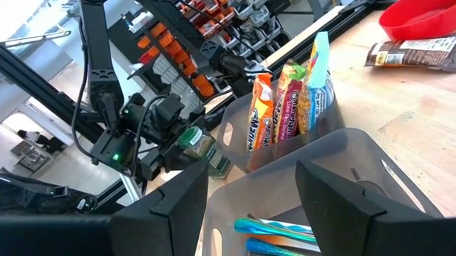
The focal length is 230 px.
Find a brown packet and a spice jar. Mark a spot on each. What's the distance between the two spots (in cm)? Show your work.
Brown packet: at (429, 53), depth ≈ 32.8 cm
Spice jar: at (197, 143), depth ≈ 41.3 cm
Offset across the image ≈ 37.0 cm
Depth offset = 41.3 - 32.8 = 8.5 cm
Straight-line distance = sqrt(offset across the image^2 + depth offset^2) = sqrt(37.0^2 + 8.5^2) = 38.0 cm
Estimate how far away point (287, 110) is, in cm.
31.8
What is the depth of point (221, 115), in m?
0.599
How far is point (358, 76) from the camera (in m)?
0.416
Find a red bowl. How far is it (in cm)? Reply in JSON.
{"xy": [410, 17], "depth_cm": 42.3}
